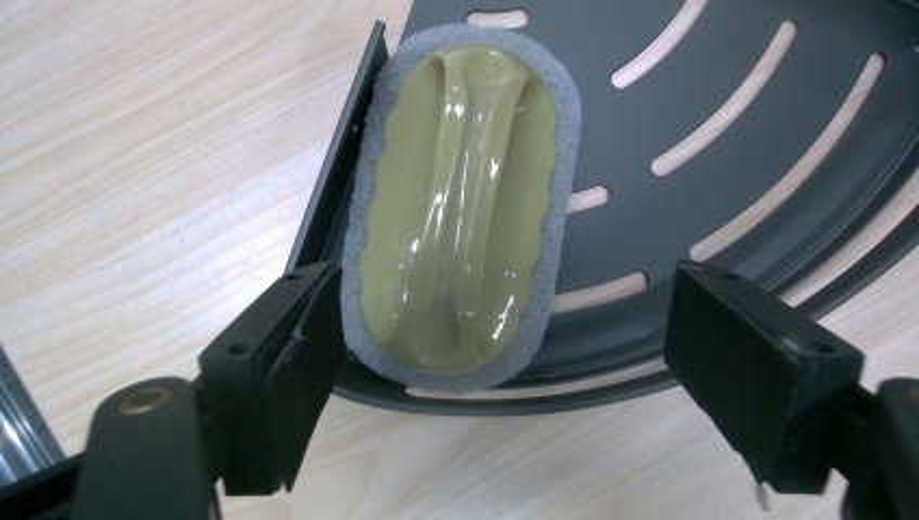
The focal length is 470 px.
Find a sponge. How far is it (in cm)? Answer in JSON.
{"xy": [464, 174], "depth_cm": 15.5}
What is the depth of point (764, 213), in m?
0.202
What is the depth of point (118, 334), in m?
0.197
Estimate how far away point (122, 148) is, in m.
0.194
